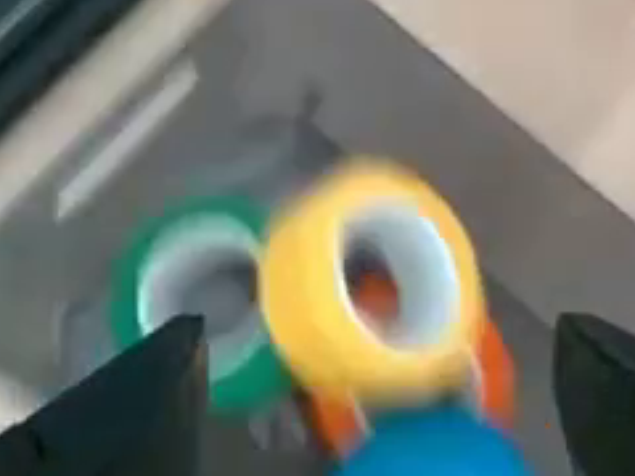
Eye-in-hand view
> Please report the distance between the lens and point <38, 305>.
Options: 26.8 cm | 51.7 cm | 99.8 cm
26.8 cm
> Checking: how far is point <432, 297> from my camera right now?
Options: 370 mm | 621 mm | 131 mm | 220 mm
220 mm
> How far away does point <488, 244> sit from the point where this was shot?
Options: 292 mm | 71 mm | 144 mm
292 mm
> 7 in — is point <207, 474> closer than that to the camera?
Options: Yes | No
No
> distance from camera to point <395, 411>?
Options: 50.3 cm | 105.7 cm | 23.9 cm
23.9 cm
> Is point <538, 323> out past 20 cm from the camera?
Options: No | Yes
Yes
